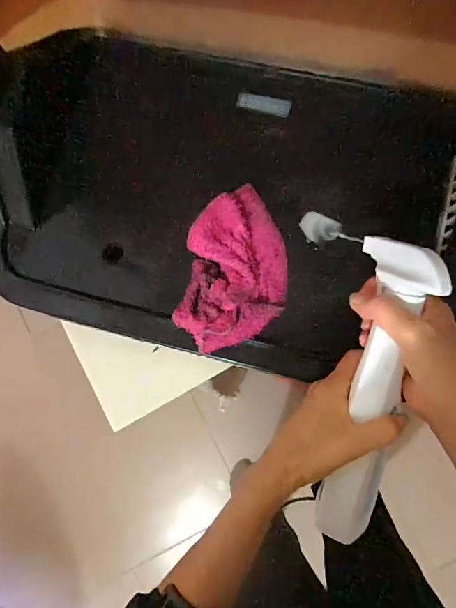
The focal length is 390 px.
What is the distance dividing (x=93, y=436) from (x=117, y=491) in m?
0.254

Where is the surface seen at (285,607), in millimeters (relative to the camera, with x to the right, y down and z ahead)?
(45, 235, 295)

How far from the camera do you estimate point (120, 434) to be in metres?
1.720

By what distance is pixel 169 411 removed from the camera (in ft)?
5.776

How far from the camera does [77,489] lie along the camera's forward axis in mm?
1656

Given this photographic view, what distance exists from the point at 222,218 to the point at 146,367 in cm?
21.0

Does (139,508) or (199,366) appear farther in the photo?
(139,508)

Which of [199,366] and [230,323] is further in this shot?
[199,366]

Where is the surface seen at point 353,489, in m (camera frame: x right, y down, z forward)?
(0.104, 0.154, 0.317)

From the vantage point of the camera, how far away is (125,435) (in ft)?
5.705

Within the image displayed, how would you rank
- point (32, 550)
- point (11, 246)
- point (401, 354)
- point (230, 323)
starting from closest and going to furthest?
point (401, 354)
point (230, 323)
point (11, 246)
point (32, 550)

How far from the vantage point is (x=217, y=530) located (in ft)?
1.005

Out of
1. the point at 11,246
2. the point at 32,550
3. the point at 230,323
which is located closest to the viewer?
the point at 230,323

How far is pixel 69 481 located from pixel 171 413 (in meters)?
0.503

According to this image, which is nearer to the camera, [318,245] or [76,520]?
[318,245]

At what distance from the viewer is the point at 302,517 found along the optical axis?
333 millimetres

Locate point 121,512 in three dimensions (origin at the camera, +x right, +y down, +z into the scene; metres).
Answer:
(-0.445, 0.873, 1.630)

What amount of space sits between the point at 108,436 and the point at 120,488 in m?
0.222

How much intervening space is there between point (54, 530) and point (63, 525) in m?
0.035

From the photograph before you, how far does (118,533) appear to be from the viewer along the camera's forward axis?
5.278 ft

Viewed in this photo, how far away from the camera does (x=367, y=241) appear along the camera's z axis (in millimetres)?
340

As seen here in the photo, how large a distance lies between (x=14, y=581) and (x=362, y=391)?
1728 mm

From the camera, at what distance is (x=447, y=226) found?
1.281 ft
